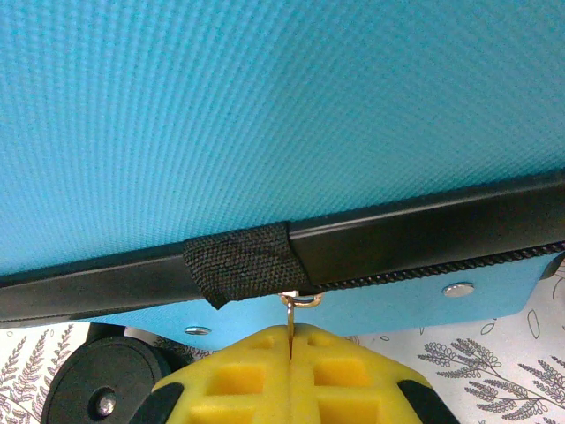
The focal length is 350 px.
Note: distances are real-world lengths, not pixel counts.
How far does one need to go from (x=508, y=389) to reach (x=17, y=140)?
18.9 cm

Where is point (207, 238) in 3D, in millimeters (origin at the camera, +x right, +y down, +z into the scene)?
(-18, 6, 80)

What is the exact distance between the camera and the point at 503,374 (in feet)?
0.491

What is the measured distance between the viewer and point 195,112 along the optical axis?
2.24 inches

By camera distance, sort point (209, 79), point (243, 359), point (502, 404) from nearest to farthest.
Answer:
point (209, 79), point (243, 359), point (502, 404)

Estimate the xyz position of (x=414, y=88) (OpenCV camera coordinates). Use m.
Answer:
(0.020, -0.019, 0.052)

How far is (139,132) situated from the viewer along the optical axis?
0.060 meters

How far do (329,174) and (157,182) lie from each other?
0.034 m

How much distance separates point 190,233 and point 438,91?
0.193ft

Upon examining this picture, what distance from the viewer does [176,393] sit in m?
0.061

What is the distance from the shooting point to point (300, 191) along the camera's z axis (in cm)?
6.9

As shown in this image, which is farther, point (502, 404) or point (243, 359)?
point (502, 404)

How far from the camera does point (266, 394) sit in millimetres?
60

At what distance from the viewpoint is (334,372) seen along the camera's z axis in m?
0.071

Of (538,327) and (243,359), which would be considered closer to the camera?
(243,359)

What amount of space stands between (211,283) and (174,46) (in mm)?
50

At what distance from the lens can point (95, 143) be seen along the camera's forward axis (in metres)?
0.062
